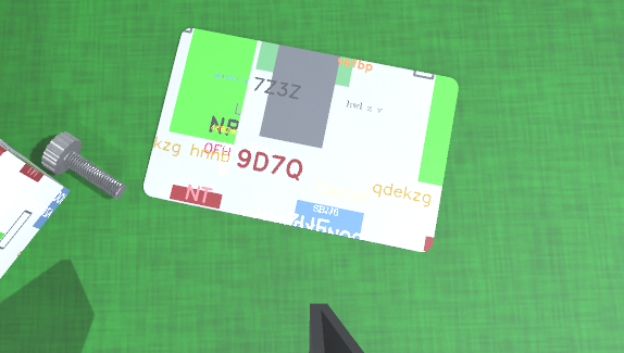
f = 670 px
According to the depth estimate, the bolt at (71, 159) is 19cm from the camera.
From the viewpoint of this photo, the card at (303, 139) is 20cm away.
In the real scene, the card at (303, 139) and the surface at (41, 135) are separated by 8cm, point to point.
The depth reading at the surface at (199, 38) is 21cm.
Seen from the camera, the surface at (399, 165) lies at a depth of 20cm.
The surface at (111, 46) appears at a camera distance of 21cm.
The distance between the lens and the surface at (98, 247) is 19cm.
